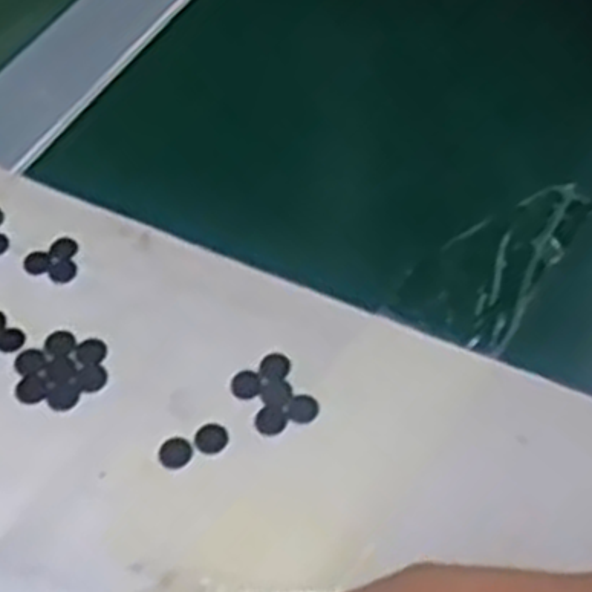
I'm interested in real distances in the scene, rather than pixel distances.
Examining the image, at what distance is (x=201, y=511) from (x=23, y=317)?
9.8cm

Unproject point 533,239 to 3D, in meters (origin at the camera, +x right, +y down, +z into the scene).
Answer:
(0.088, -0.021, 0.433)

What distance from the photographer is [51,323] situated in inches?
16.34

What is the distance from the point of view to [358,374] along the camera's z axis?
1.310ft

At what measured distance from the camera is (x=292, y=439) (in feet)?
1.265

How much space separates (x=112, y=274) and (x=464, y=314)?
0.125 m

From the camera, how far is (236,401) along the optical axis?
0.392 metres

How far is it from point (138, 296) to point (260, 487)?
87 millimetres

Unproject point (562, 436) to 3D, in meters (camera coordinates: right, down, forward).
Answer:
(0.087, 0.046, 0.383)

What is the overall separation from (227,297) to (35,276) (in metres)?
0.067

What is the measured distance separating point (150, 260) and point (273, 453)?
9.1 cm

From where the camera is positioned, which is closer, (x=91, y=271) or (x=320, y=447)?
(x=320, y=447)

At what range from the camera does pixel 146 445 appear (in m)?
0.384

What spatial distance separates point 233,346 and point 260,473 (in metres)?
0.048

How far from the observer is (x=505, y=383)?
392 mm

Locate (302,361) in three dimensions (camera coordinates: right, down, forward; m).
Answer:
(0.002, 0.022, 0.401)

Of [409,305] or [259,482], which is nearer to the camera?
[259,482]

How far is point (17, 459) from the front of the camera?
0.382 metres

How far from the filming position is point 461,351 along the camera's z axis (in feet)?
1.320

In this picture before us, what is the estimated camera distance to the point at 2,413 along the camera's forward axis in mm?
393
